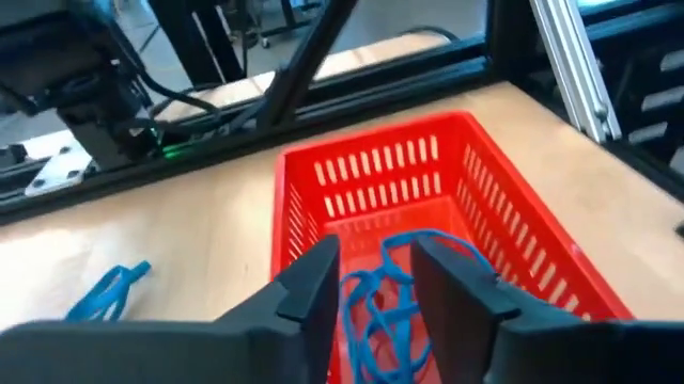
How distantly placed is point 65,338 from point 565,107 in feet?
1.003

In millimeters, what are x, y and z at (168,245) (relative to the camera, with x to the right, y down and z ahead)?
(-126, 36, 246)

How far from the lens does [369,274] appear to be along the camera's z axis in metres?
0.190

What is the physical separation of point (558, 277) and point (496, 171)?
0.186ft

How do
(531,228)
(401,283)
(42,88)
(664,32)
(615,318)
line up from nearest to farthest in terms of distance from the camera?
(615,318) < (531,228) < (401,283) < (42,88) < (664,32)

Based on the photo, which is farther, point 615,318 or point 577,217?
point 577,217

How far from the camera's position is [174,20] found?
2.693 feet

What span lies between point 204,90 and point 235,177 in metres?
0.219

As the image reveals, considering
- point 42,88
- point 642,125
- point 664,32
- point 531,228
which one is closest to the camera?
point 531,228

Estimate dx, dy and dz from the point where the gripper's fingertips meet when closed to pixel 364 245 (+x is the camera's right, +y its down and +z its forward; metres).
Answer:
(0.002, 0.012, 0.100)

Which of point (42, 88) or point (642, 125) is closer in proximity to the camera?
point (42, 88)

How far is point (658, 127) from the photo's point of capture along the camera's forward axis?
14.67 inches

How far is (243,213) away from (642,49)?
382mm

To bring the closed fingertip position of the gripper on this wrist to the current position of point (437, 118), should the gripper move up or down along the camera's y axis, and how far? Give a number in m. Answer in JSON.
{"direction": "up", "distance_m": 0.063}

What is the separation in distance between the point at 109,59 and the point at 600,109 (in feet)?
1.182

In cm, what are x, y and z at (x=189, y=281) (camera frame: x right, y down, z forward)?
(-9.9, 5.5, 21.9)

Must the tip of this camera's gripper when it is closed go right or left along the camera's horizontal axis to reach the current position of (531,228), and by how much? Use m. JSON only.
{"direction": "right", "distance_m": 0.066}

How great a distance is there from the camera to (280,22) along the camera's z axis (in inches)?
126.77

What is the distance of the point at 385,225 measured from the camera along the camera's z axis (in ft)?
0.713

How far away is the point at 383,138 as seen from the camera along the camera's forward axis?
202mm

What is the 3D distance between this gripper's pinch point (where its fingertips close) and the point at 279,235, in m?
0.059

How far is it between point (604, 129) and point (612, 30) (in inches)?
5.45

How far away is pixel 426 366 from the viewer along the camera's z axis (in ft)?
0.506

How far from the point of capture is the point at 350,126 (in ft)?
1.034

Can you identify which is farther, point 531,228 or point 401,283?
point 401,283

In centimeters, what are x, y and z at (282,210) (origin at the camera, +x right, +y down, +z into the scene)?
(-3.0, 0.7, 16.5)

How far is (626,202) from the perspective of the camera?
196 mm
